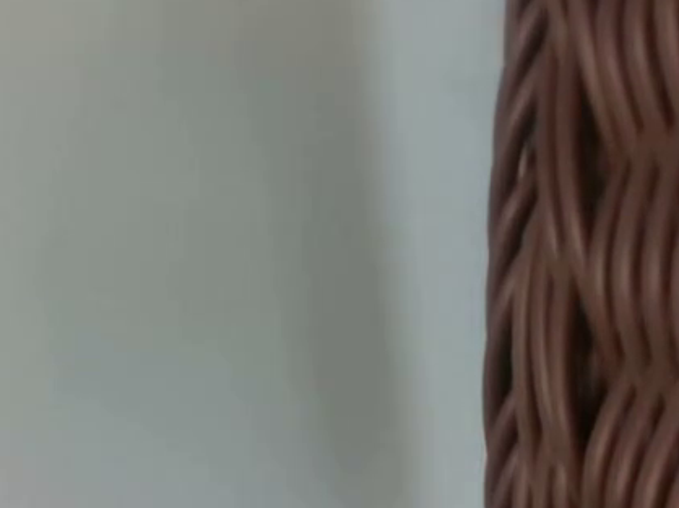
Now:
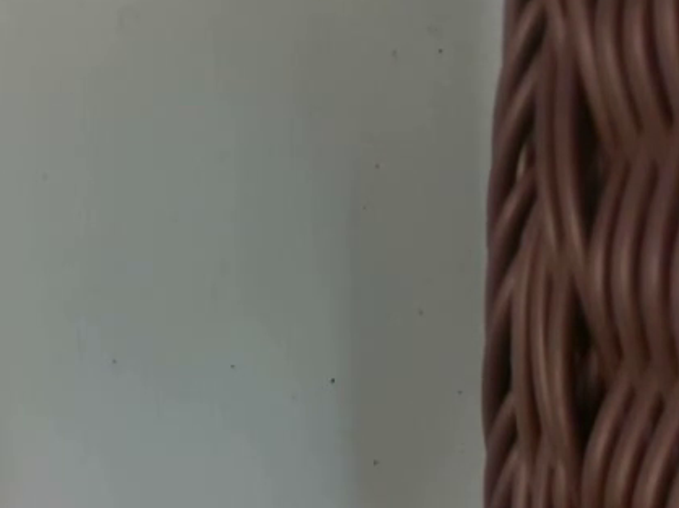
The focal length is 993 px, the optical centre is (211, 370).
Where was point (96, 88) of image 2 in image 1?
[42, 301]
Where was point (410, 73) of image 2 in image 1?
[325, 251]
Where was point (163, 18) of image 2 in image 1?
[97, 234]
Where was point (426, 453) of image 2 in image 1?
out of view
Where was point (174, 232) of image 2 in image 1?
[122, 418]
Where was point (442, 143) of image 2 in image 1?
[361, 308]
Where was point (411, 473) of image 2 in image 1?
out of view
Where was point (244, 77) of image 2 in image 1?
[174, 274]
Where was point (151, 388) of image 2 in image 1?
out of view
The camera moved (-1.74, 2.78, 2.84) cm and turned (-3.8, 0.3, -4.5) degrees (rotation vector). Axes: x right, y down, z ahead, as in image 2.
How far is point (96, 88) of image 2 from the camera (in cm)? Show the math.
Same point in image 1: (42, 301)
Lens distortion: small
Without the rotation = (42, 301) rotated by (3.8, -0.3, 4.5) degrees = (44, 221)
Disparity in y = 221 − 88 = 133 px
Pixels from centre = 221 − 370 = -149 px
Depth = (focal length × move down − pixels from centre × move ahead) / disparity = (993 × 2.78 − (-149) × 2.84) / 133 = (2760.54 − (-423.16)) / 133 = 3183.7 / 133 = 23.9 cm
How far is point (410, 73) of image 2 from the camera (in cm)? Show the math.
Same point in image 1: (325, 251)
Lens distortion: small
Without the rotation = (325, 251) rotated by (3.8, -0.3, 4.5) degrees = (333, 193)
Disparity in y = 193 − 73 = 120 px
Pixels from centre = 193 − 370 = -177 px
Depth = (focal length × move down − pixels from centre × move ahead) / disparity = (993 × 2.78 − (-177) × 2.84) / 120 = (2760.54 − (-502.68)) / 120 = 3263.22 / 120 = 27.2 cm
